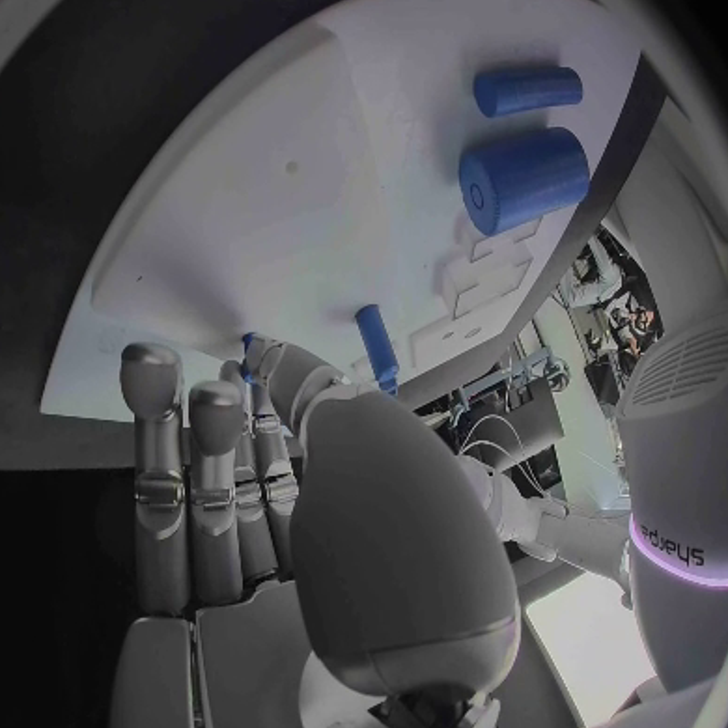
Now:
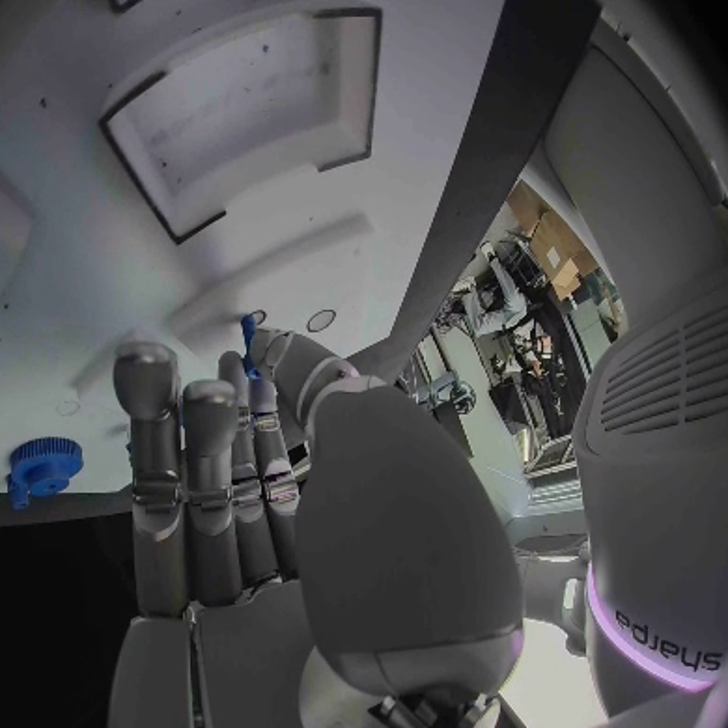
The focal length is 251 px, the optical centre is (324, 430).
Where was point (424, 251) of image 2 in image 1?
[529, 289]
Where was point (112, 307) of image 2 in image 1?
[398, 330]
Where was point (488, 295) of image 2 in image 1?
[581, 264]
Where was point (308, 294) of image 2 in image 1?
[472, 322]
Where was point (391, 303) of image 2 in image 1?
[506, 317]
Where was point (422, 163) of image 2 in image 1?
[533, 264]
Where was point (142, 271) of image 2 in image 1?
[417, 318]
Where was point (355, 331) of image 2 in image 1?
[484, 333]
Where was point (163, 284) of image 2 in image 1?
[420, 322]
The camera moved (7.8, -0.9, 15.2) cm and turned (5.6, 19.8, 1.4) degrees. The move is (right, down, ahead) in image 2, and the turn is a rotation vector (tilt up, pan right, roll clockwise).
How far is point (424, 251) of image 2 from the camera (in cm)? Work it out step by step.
In image 1: (529, 289)
Lens distortion: too large to triangulate
Estimated depth ~ 16.2 cm
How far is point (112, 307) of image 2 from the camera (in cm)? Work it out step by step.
In image 1: (398, 330)
Lens distortion: too large to triangulate
Estimated depth ~ 8.0 cm
